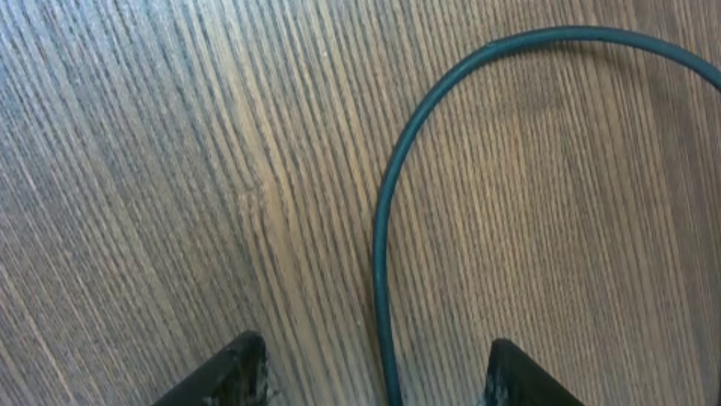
Question: How far is pixel x=145, y=172 from me, looking through this camera?
A) 291 millimeters
B) 127 millimeters
C) 192 millimeters
D) 84 millimeters
Answer: B

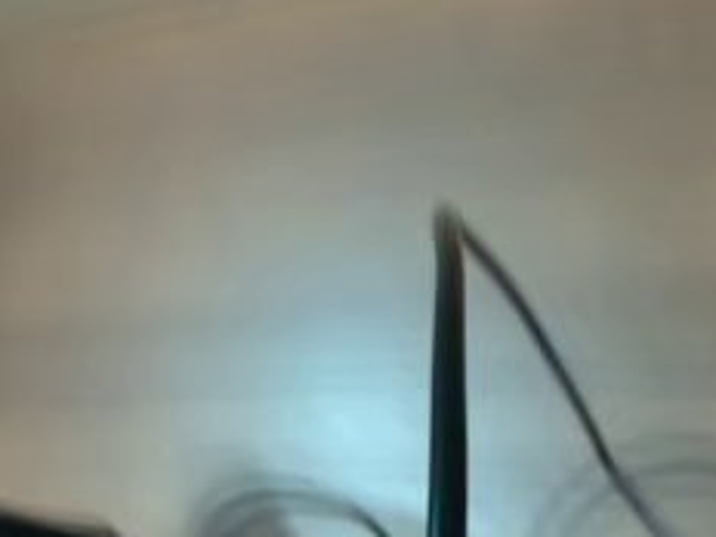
Question: How far is pixel x=233, y=192 from me, looking through this camera?
A) 918 millimeters
B) 569 millimeters
Answer: B

